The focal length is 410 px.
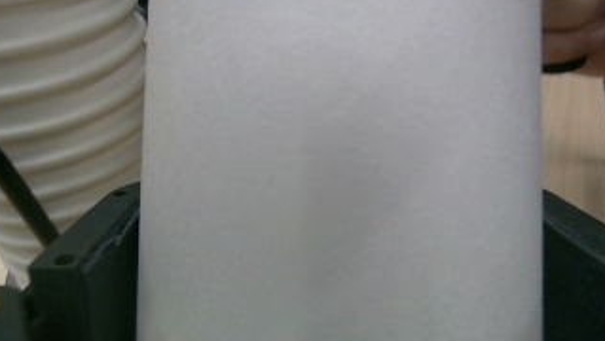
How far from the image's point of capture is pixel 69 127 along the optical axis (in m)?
0.129

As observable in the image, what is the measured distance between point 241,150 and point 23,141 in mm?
104

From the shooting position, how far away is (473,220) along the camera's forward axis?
56 mm

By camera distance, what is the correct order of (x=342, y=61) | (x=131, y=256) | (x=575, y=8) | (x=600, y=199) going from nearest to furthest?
(x=342, y=61), (x=131, y=256), (x=575, y=8), (x=600, y=199)

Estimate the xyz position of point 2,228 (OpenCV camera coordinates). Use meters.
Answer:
(-0.111, 0.021, 0.147)

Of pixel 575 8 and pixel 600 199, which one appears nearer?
pixel 575 8

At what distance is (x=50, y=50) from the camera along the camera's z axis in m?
0.116

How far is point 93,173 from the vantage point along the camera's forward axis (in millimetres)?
142

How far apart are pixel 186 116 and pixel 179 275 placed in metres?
0.024

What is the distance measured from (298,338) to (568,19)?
15.4 cm

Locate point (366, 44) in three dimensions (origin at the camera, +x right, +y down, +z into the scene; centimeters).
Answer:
(0.8, -1.6, 5.3)

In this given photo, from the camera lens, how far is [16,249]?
15.2 centimetres

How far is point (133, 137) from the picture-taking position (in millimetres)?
151

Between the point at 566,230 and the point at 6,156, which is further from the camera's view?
the point at 6,156

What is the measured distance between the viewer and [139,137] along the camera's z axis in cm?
15.4

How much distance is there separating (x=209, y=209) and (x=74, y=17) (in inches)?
3.70

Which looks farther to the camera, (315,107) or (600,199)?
(600,199)

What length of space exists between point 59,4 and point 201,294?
0.328ft

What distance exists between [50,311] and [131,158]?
0.095 metres

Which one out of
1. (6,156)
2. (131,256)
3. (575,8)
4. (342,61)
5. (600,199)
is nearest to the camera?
(342,61)

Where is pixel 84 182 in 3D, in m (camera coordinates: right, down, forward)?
(-0.076, 0.004, 0.140)

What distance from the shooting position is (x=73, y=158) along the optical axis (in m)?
0.133

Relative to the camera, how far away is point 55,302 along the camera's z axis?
6.3cm
